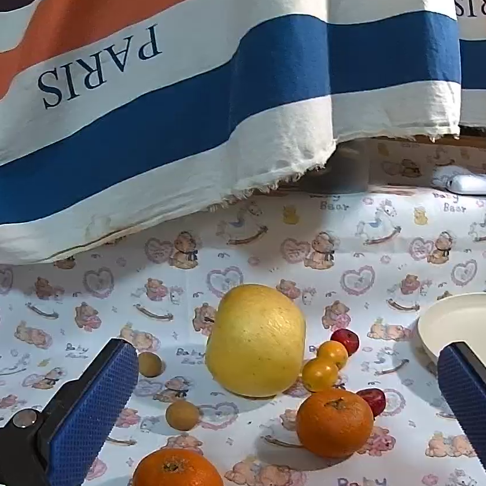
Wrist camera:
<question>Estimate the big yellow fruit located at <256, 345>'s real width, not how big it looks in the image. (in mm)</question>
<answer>Close to 69 millimetres.</answer>
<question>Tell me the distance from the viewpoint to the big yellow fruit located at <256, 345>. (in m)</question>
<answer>0.236 metres from the camera.</answer>
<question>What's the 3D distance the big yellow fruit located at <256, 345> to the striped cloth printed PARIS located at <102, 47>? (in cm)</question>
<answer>28.8 centimetres</answer>
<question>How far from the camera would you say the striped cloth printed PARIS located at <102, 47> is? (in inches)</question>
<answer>It's roughly 10.1 inches from the lens.</answer>
